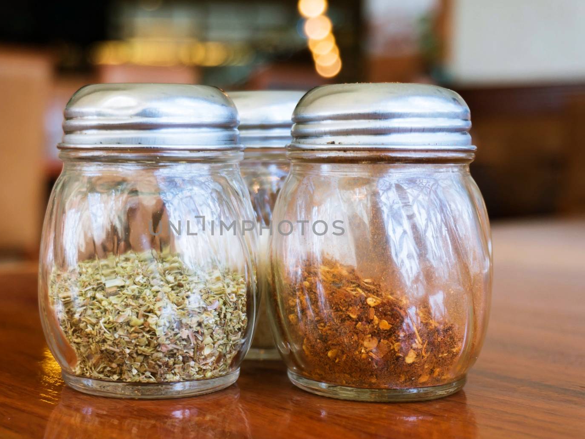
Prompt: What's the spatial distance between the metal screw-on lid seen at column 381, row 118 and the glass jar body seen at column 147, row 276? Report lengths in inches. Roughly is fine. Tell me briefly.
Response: Estimated: 4 in.

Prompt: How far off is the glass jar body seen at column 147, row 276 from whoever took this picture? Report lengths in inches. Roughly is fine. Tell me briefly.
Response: 15 in or so.

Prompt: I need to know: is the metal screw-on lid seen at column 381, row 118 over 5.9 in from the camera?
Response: yes

